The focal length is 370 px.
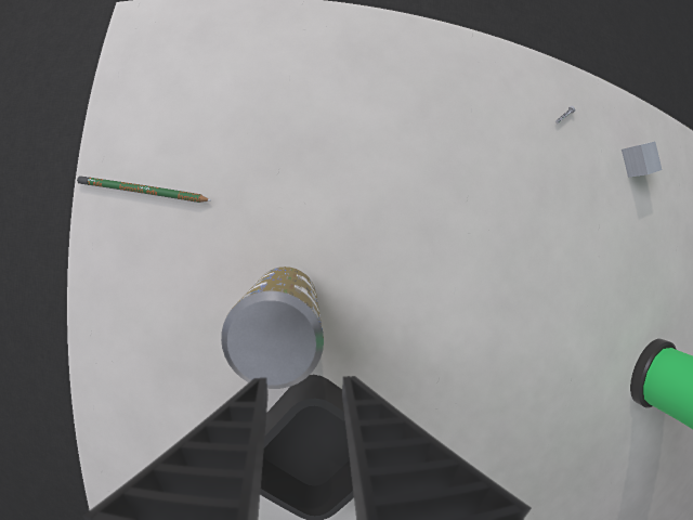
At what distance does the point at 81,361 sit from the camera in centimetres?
29.6

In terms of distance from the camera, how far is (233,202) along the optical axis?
0.302 metres

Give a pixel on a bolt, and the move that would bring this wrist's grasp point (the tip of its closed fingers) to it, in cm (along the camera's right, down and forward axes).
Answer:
(565, 114), offset (24.4, -18.8, 21.1)

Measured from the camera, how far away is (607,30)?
1.275 metres

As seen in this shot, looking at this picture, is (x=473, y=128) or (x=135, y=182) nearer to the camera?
(x=135, y=182)

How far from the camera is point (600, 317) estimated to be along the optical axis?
0.353 m

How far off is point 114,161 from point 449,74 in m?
0.322

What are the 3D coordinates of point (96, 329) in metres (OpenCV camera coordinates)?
(-0.236, 0.068, 0.296)

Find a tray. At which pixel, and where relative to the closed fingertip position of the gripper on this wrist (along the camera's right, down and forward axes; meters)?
[308, 451], offset (-0.020, 0.143, 0.211)

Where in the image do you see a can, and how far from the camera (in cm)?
(275, 329), 18.0 cm

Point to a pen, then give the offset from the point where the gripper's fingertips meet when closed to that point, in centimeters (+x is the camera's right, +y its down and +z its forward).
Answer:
[143, 189], offset (-16.1, -10.2, 17.1)

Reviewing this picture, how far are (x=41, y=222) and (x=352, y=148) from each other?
1.389 metres

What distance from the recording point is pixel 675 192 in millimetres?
358

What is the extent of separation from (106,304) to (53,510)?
1.946 meters

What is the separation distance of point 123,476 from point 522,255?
475mm

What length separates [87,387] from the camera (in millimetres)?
298

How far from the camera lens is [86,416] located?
0.300 metres

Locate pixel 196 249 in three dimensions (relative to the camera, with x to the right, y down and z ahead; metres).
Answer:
(-0.128, -0.009, 0.302)

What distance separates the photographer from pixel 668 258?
0.363 meters

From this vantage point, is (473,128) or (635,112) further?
(635,112)

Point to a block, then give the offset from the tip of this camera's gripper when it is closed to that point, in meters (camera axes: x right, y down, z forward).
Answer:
[641,159], offset (0.342, -0.148, 0.202)
